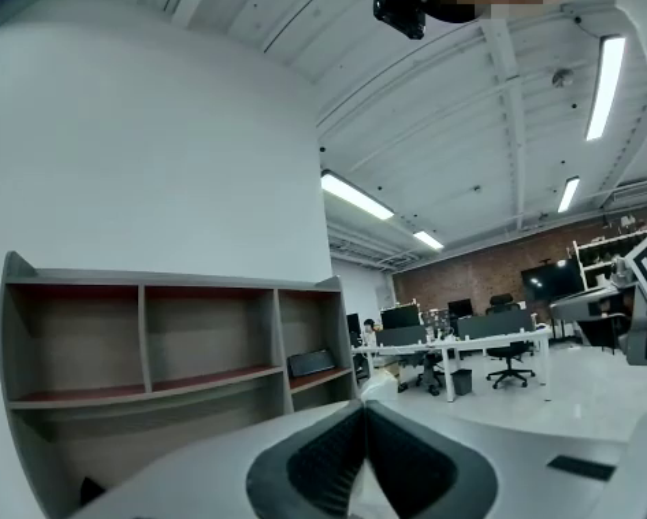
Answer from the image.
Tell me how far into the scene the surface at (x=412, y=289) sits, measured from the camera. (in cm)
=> 523.3 cm
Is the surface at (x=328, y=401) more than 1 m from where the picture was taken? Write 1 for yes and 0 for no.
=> 0
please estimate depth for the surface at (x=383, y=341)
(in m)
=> 2.754 m
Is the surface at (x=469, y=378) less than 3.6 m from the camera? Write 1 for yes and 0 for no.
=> 1
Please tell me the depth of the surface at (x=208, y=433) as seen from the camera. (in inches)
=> 15.6 in
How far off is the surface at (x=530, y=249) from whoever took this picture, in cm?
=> 338.3 cm
